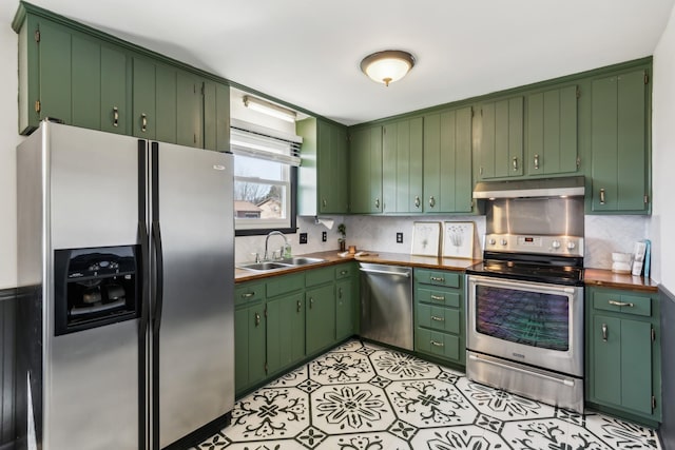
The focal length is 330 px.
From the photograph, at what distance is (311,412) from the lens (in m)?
2.32

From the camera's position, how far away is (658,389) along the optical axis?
209 cm

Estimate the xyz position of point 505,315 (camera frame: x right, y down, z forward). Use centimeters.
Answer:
(133, 72, 263)

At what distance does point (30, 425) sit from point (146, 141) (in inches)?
59.4

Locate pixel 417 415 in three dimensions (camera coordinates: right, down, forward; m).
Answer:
(0.54, 1.30, 2.28)

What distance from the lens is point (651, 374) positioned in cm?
212

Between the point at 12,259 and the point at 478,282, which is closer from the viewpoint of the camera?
the point at 12,259

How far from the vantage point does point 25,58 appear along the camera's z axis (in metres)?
1.76

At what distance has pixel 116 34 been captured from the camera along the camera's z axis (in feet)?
6.54

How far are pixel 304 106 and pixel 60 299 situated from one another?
255 centimetres

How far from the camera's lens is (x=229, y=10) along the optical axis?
69.6 inches

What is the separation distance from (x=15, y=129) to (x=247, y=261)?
5.99ft

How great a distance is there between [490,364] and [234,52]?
3001mm

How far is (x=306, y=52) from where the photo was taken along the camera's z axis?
2.22m

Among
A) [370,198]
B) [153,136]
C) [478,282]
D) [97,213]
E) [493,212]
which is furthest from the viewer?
[370,198]

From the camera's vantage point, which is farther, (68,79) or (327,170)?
(327,170)

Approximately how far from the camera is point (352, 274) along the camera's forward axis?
3561 millimetres

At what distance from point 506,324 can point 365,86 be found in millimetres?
2241

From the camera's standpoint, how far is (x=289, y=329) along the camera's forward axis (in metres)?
2.86

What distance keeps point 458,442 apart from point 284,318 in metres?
1.51

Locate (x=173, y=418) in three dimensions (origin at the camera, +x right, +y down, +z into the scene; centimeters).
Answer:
(-92, 108, 187)

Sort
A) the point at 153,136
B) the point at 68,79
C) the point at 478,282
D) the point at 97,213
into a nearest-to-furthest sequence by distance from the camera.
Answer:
1. the point at 97,213
2. the point at 68,79
3. the point at 153,136
4. the point at 478,282

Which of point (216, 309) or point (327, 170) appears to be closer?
point (216, 309)
